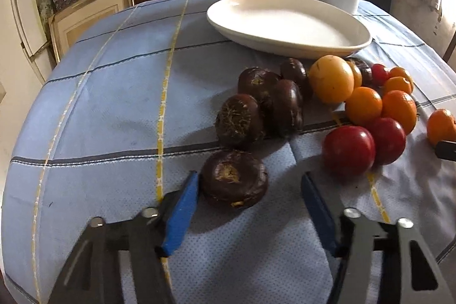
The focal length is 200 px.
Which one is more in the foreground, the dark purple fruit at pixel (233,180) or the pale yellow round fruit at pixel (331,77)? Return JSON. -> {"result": "dark purple fruit"}
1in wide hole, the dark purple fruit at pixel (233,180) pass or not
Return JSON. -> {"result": false}
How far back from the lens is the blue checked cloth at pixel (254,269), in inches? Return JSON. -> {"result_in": 3.7}
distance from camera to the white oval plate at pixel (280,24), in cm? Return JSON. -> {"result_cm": 28.8}
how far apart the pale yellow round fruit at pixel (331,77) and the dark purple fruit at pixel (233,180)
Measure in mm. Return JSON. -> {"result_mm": 110}
